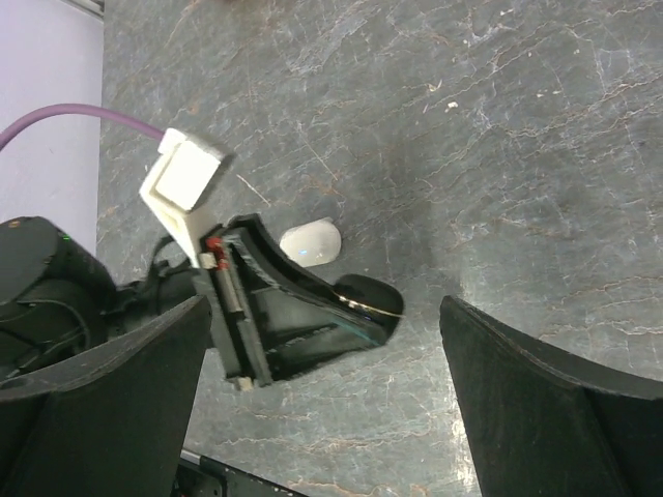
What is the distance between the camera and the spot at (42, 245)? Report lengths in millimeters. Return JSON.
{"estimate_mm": 200}
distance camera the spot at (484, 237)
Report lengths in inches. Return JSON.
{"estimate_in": 12}
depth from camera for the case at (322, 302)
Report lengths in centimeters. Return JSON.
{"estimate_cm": 26}
